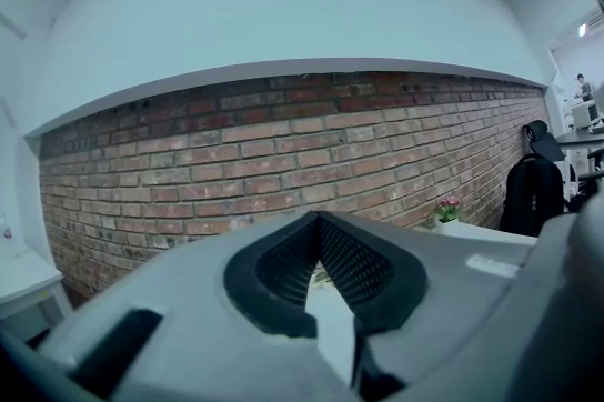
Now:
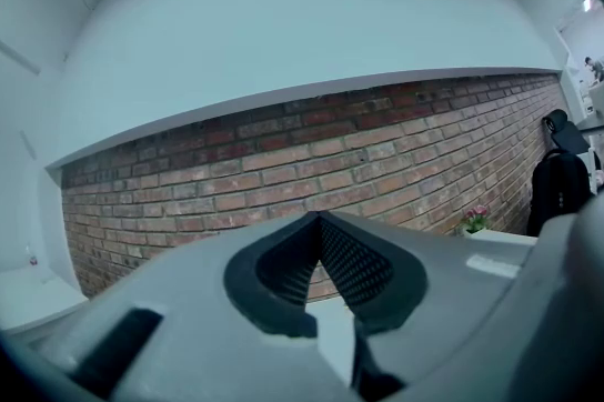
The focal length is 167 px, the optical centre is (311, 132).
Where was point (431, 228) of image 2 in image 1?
[404, 214]
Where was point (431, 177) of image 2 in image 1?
[407, 164]
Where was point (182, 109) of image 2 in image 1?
[166, 74]
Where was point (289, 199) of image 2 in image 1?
[265, 173]
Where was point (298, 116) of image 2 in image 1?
[281, 92]
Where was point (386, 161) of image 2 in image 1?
[365, 144]
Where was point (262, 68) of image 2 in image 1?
[250, 40]
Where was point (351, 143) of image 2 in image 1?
[331, 124]
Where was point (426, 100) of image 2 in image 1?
[409, 91]
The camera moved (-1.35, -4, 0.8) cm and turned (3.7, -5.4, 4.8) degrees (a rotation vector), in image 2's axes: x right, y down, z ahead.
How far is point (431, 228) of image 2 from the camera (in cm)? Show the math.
Same point in image 1: (404, 214)
Lens distortion: too large to triangulate
Estimated depth ≈ 49.5 cm
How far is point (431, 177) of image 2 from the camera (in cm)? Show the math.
Same point in image 1: (407, 164)
Lens distortion: too large to triangulate
Estimated depth ≈ 54.9 cm
